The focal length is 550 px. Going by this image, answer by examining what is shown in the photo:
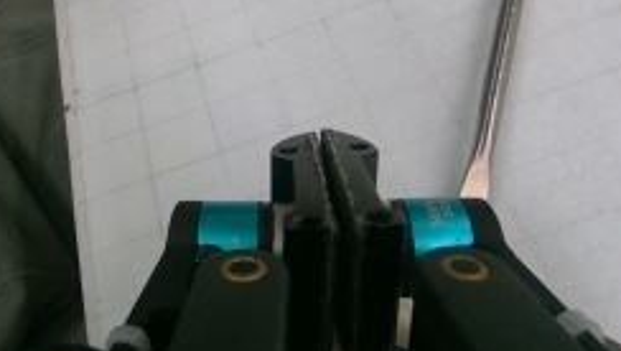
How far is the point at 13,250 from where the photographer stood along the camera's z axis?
9.46 inches

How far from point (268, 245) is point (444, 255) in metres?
0.025

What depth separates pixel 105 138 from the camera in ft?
0.606

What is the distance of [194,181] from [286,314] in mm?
115

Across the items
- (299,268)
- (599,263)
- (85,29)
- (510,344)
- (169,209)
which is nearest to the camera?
(510,344)

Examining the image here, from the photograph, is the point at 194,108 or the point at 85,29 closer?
the point at 194,108

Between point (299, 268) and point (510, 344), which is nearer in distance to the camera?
point (510, 344)

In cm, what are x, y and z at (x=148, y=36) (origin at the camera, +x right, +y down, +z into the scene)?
(-6.2, -5.3, 20.5)

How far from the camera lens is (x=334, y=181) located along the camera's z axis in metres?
0.094

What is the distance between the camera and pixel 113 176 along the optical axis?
0.177 m

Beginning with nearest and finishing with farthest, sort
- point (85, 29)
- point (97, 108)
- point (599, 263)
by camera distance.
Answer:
1. point (599, 263)
2. point (97, 108)
3. point (85, 29)

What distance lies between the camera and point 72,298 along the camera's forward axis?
26.0 cm

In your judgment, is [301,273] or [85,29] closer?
[301,273]

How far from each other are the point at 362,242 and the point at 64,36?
0.183 metres

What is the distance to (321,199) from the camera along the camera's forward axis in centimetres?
8.6

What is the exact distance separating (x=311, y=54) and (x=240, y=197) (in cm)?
5.7

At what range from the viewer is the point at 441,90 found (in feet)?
0.575

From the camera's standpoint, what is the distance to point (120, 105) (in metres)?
0.191

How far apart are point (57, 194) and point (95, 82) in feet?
0.341

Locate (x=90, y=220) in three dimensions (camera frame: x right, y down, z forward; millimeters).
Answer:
(-70, 14, 170)

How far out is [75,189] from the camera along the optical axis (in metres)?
0.176

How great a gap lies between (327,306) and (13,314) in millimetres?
202

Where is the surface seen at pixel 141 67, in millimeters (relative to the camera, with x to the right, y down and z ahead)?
(-63, -40, 198)
